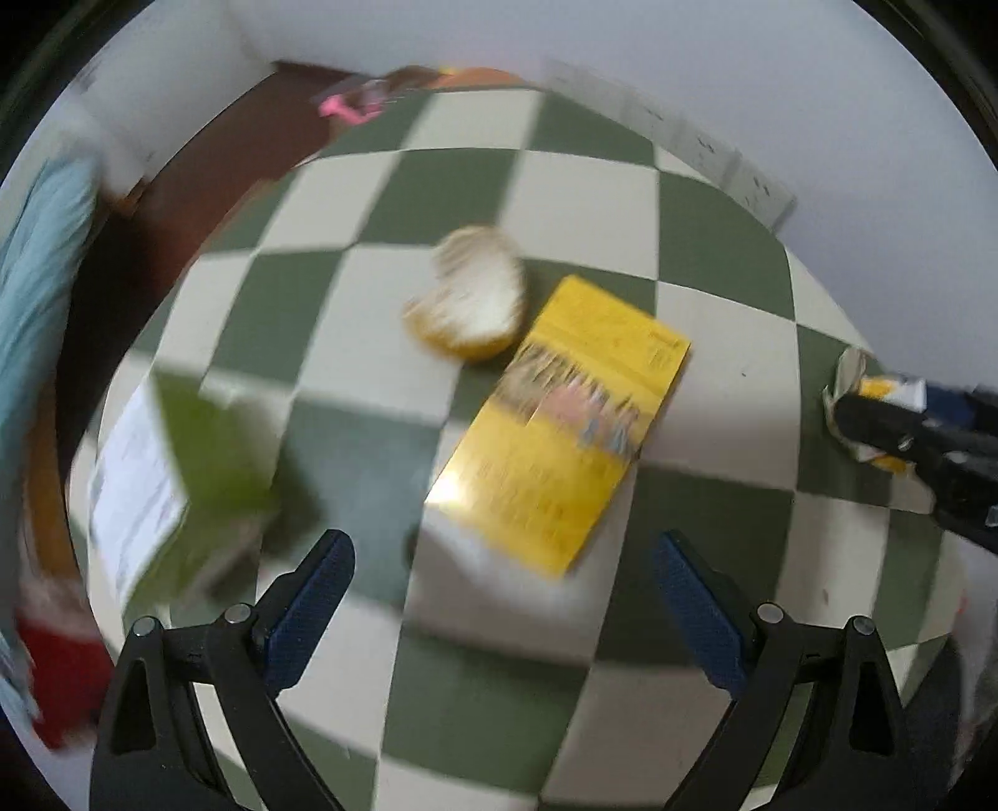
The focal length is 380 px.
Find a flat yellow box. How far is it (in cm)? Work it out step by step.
Location: (562, 431)
Edges: (496, 385), (628, 465)
Apparent span = √((628 - 496)² + (465 - 385)²) = 154 px
True span ≈ 6.0 cm
Depth = focal length × true span / apparent span = 380 × 6.0 / 154 = 14.8 cm
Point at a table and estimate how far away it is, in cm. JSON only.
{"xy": [473, 705], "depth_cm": 13.3}
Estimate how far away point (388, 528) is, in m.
0.153
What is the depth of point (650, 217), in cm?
17.1
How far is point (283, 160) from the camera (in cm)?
86.7
